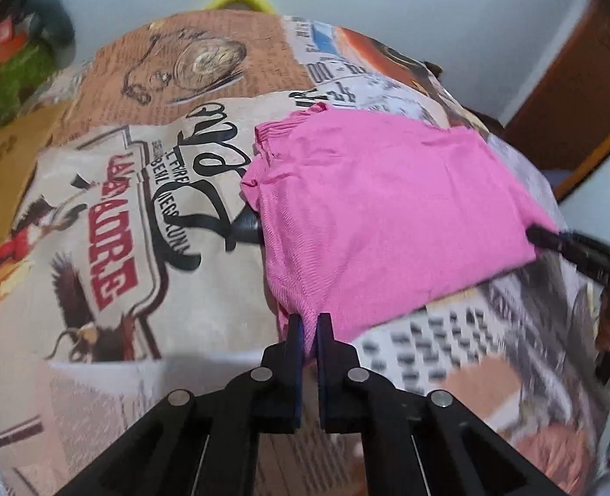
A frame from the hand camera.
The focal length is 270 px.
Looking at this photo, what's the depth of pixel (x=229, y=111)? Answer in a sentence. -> It's about 28 cm away.
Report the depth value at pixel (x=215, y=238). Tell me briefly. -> About 16 cm.
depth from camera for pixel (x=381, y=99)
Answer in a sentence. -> It's roughly 30 cm from the lens.
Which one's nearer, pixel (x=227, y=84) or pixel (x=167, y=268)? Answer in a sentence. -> Pixel (x=167, y=268) is closer.
